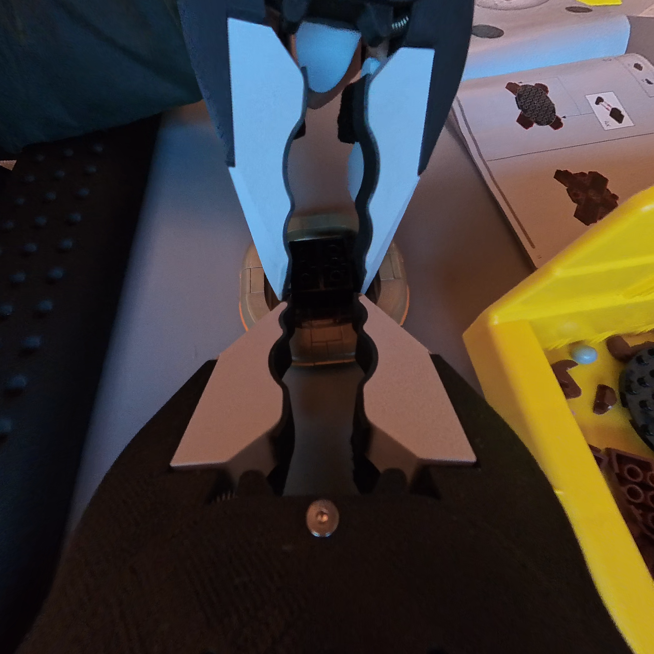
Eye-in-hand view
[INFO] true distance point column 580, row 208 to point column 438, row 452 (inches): 8.6
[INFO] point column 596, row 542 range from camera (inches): 3.2
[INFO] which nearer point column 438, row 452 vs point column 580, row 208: point column 438, row 452
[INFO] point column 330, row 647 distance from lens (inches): 1.5
